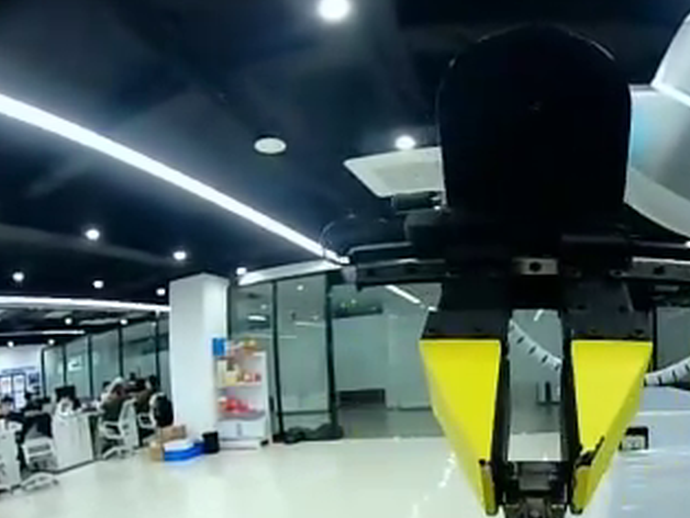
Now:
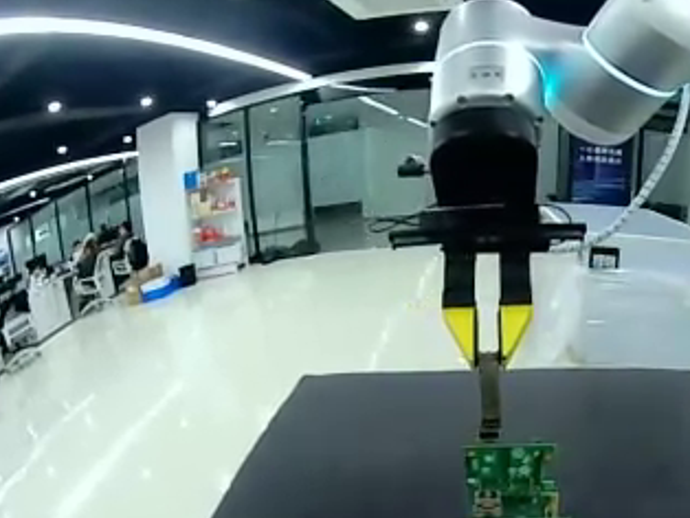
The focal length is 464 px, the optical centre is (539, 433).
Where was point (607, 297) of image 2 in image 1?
[639, 480]
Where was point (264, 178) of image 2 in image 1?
[290, 357]
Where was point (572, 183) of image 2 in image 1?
hidden
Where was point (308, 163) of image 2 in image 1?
[333, 346]
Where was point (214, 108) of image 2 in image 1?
[244, 277]
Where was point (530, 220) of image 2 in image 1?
moved
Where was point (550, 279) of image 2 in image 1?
hidden
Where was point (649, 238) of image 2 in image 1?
[676, 413]
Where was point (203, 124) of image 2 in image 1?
[233, 291]
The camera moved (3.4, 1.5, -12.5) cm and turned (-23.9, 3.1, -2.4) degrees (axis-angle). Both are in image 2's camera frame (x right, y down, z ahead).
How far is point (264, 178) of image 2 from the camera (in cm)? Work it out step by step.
In image 1: (290, 357)
Lens distortion: too large to triangulate
Depth by eye ≈ 438.4 cm
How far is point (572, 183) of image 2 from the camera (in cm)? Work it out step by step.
In image 1: hidden, so can't triangulate
Depth by eye ≈ 438.7 cm
